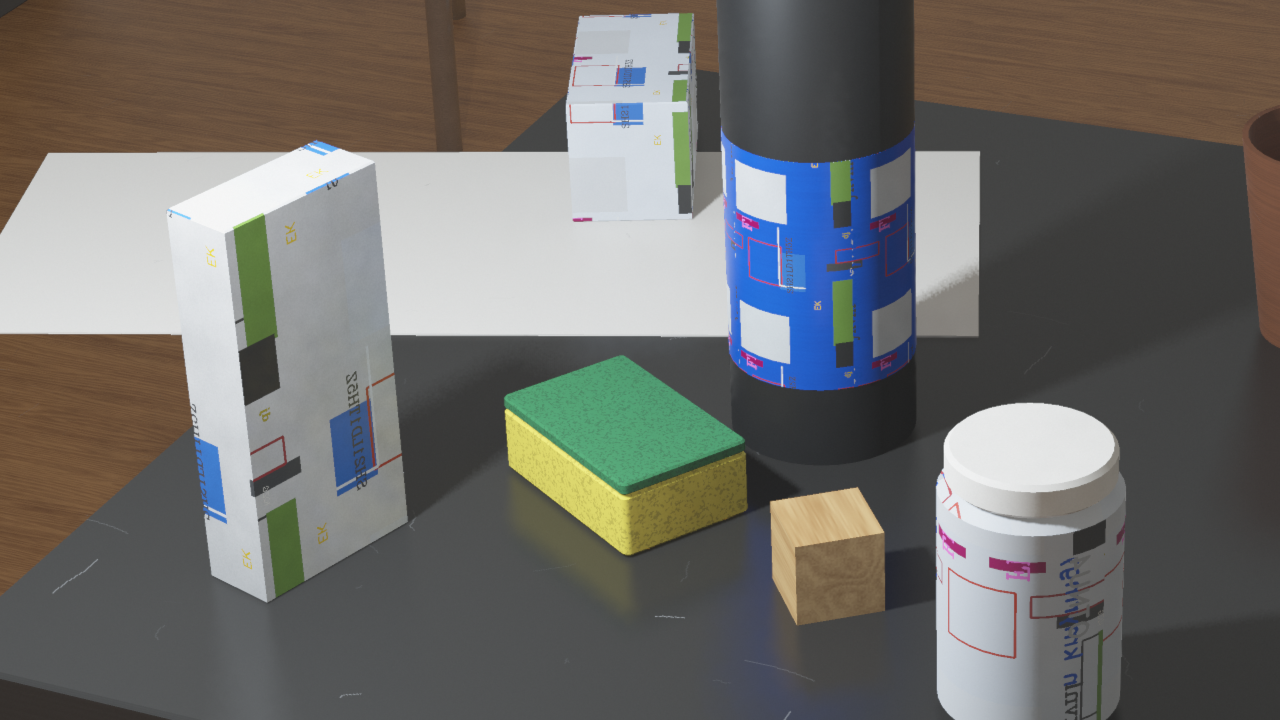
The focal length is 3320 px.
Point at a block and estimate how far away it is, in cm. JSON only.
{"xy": [828, 556], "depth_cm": 141.2}
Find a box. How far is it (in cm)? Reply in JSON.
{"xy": [289, 367], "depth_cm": 142.5}
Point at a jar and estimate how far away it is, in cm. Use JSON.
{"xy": [1030, 566], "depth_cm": 129.2}
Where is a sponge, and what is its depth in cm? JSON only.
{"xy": [626, 454], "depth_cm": 148.3}
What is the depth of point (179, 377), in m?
3.14
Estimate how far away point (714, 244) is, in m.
1.75
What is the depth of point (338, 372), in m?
1.45
